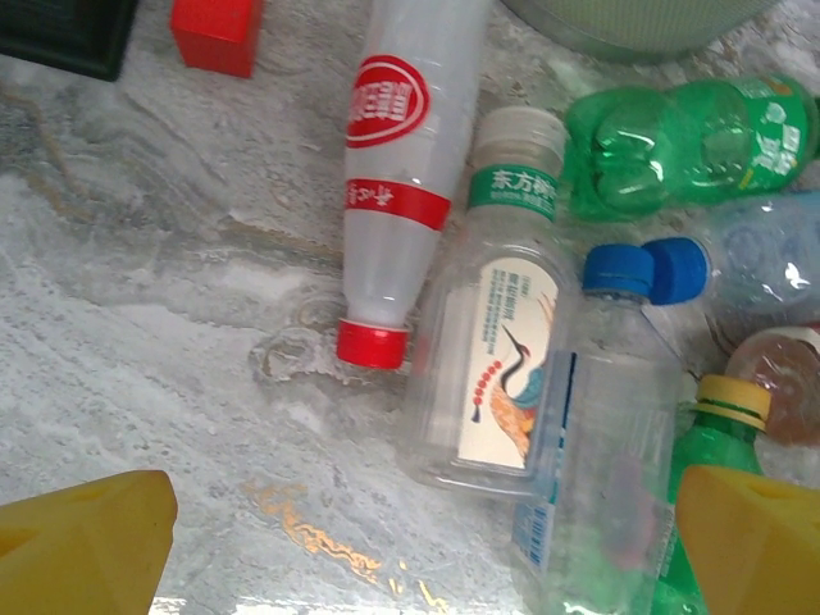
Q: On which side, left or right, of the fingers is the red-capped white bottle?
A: The red-capped white bottle is positioned to the gripper's left.
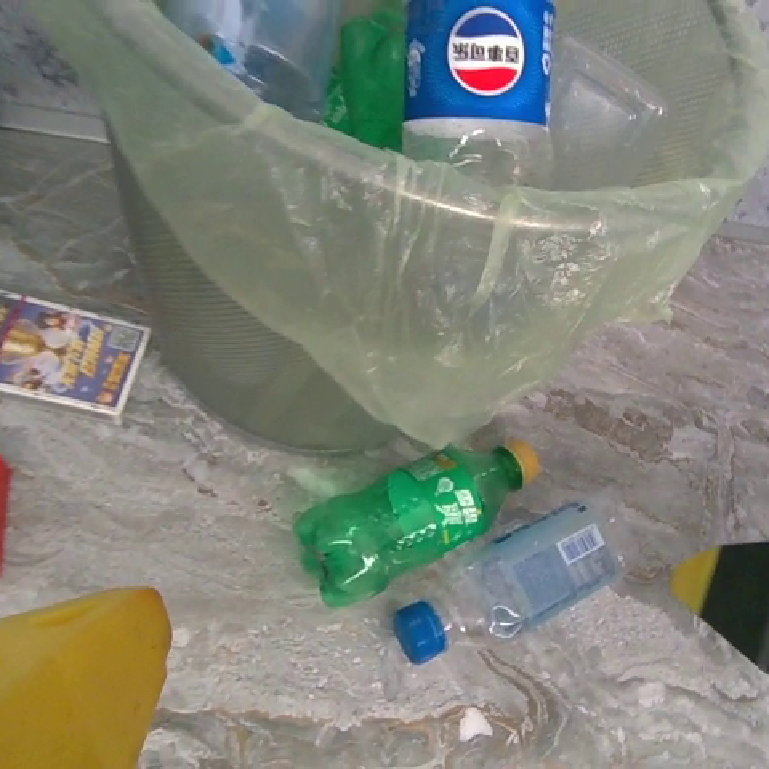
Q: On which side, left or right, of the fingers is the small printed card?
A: The small printed card is positioned to the gripper's left.
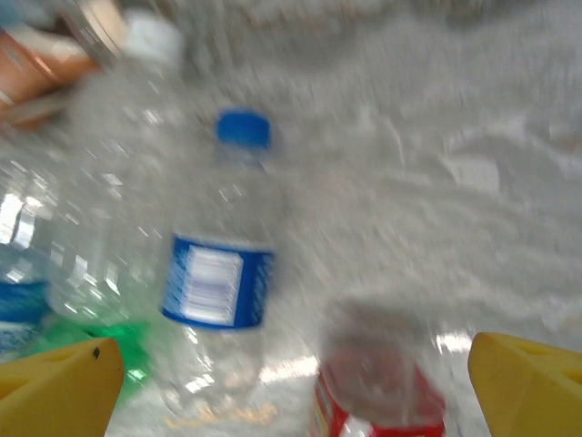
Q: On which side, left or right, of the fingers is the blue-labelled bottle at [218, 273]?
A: The blue-labelled bottle at [218, 273] is positioned to the gripper's left.
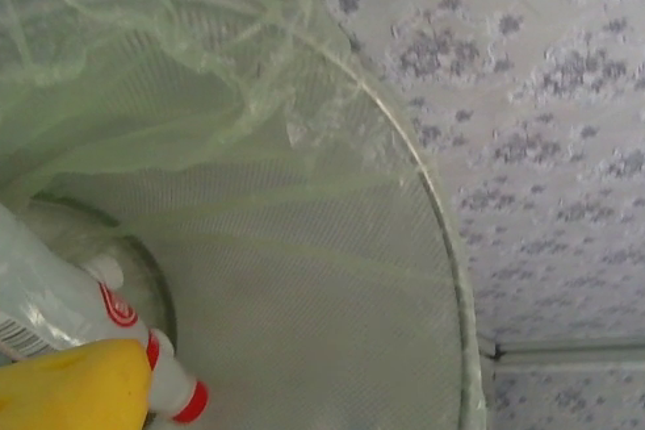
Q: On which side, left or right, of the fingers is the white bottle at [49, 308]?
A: The white bottle at [49, 308] is positioned to the gripper's left.
